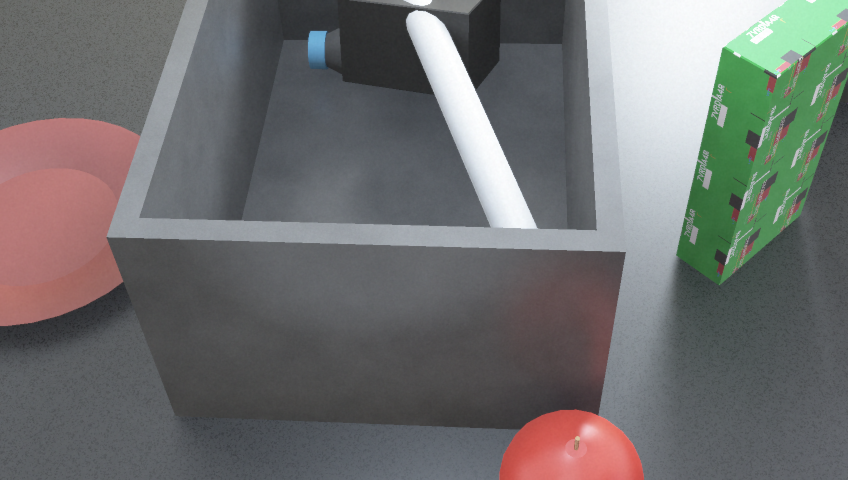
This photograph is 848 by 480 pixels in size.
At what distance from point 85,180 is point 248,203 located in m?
0.13

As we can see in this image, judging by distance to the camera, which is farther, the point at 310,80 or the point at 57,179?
the point at 310,80

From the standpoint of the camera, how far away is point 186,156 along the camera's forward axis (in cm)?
63.6

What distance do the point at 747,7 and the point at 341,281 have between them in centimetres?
53.1

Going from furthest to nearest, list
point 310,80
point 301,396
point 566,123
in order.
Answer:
1. point 310,80
2. point 566,123
3. point 301,396

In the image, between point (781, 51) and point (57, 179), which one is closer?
point (781, 51)

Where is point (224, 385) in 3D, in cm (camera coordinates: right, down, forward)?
(-11.9, 8.7, 64.5)

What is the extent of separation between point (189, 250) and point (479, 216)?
27.4 centimetres

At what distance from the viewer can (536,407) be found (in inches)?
25.23

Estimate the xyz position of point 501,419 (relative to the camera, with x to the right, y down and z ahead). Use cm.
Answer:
(4.7, 10.8, 65.3)

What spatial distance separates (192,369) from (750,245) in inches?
14.70

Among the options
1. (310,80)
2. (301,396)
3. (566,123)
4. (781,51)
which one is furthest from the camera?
(310,80)

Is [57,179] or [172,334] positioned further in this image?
[57,179]

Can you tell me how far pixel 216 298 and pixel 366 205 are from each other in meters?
0.22

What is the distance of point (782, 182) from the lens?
698 millimetres

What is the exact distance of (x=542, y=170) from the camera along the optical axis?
0.80 meters

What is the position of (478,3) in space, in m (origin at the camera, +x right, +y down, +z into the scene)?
(0.037, -0.160, 0.732)

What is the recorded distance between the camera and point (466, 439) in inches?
25.89

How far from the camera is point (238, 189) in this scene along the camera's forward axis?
30.16 inches

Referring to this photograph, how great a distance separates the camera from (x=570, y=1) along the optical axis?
800 mm

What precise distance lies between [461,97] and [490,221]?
0.09 m

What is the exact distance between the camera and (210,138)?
27.08 inches

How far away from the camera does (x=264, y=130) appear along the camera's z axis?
0.84 metres
